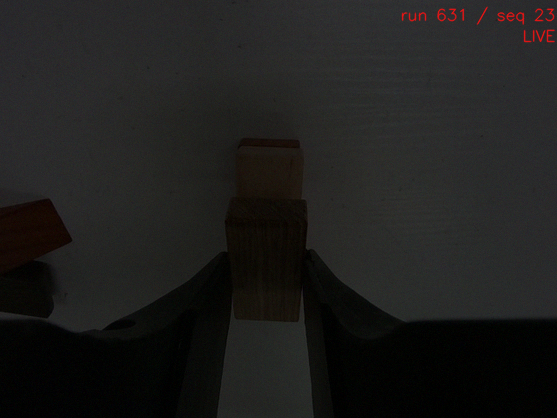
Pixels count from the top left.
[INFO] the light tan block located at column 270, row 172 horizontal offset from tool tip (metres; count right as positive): 0.001
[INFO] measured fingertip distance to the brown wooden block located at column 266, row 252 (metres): 0.015
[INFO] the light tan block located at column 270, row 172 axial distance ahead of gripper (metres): 0.028
